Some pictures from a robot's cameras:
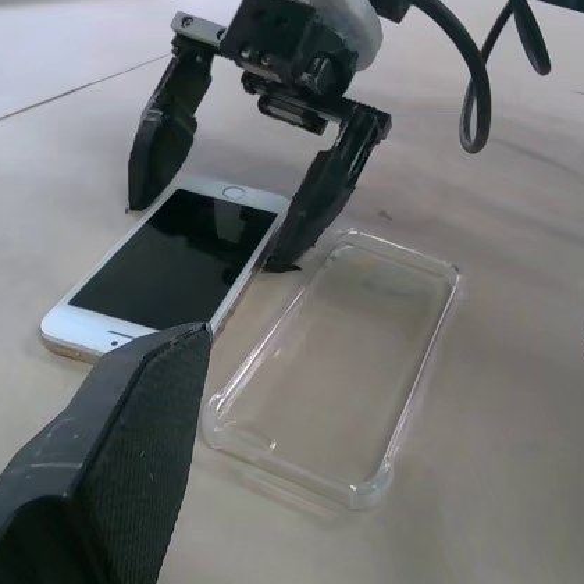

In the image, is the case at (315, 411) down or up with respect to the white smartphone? down
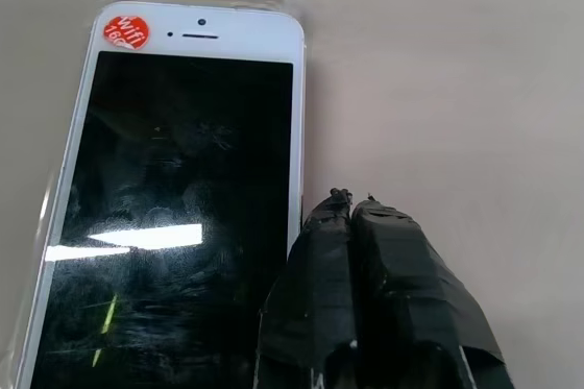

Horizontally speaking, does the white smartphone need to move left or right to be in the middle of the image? right
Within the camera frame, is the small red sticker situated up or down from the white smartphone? up
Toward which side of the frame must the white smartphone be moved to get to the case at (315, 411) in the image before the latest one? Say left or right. right
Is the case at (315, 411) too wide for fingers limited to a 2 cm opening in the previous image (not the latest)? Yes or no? yes
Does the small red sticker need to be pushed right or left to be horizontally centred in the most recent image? right
